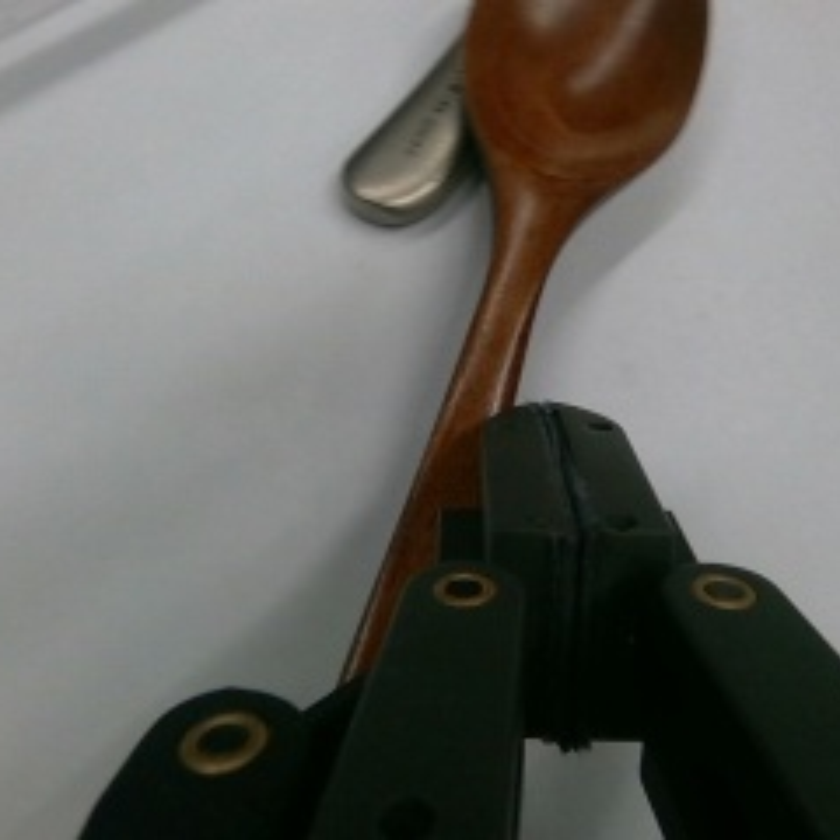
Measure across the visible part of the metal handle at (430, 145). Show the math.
Physical size ~ 1.7 cm
Endpoints: (394, 113), (464, 176)
Size in pixels = sqrt((464 - 394)**2 + (176 - 113)**2) = 94 px
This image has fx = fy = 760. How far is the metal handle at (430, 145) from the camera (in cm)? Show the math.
Depth = focal length * physical size / size in pixels = 760 * 1.7 / 94 = 13.7 cm
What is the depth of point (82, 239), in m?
0.128
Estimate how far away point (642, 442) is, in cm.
12.1
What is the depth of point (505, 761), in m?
0.050
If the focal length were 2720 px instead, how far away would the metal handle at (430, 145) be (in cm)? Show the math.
Depth = focal length * physical size / size in pixels = 2720 * 1.7 / 94 = 49.2 cm
